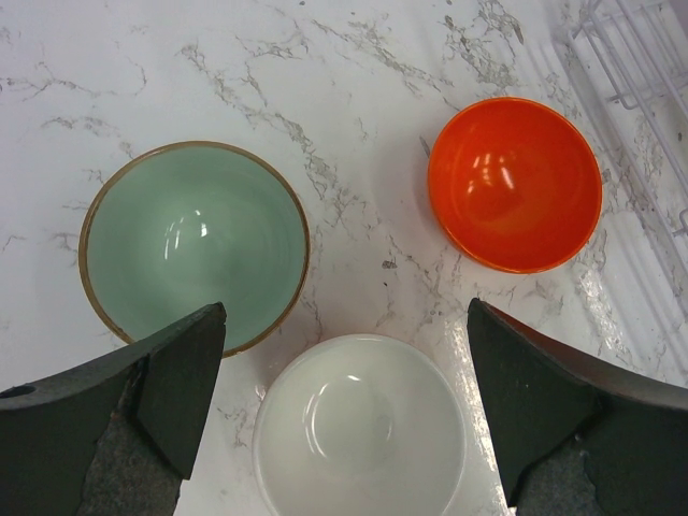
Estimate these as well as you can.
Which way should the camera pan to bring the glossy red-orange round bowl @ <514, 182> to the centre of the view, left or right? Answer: right
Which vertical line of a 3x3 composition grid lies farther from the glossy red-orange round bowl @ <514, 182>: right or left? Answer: left
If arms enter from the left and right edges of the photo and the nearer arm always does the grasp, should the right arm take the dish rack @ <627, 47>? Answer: yes
